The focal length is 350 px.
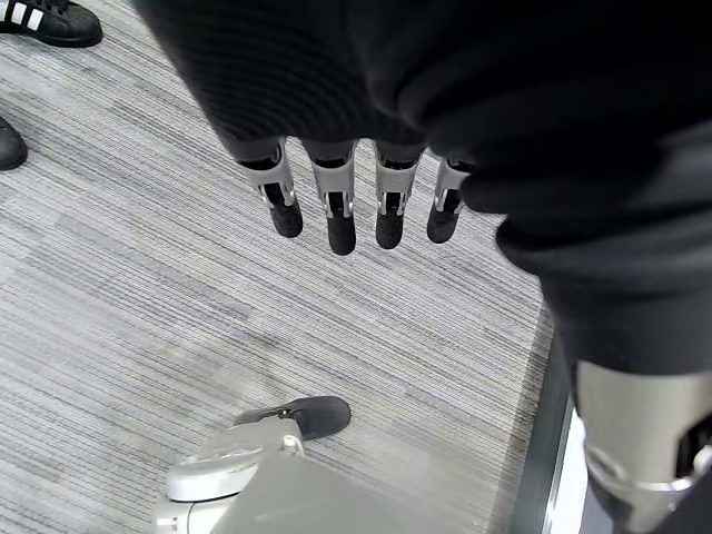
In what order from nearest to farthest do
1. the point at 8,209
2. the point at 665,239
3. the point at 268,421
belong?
1. the point at 665,239
2. the point at 268,421
3. the point at 8,209

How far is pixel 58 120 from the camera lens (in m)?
0.553

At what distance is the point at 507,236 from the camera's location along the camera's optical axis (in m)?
0.071

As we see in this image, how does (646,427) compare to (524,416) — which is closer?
(646,427)

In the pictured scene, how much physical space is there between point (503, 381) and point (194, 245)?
589 mm

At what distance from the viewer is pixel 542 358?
67.5 centimetres

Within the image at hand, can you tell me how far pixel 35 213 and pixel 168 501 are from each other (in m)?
0.515

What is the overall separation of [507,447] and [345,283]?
406 millimetres

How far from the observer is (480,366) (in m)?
0.638

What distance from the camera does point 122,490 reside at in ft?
1.545

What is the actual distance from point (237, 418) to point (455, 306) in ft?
1.373

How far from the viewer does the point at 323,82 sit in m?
0.071

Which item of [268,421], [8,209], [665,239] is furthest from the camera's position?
[8,209]

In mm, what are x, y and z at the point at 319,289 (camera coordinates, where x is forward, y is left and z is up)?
(602, 76, -4)

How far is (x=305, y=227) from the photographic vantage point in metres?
0.622

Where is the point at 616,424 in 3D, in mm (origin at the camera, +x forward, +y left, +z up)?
(75, -54, -29)

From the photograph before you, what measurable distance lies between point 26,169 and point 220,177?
0.277m

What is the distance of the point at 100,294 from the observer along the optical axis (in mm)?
517

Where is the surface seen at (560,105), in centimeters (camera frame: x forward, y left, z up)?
(5.0, -2.8, 2.6)

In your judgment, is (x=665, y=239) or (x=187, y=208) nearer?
(x=665, y=239)

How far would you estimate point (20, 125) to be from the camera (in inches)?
21.13

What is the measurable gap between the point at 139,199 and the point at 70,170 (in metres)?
0.107
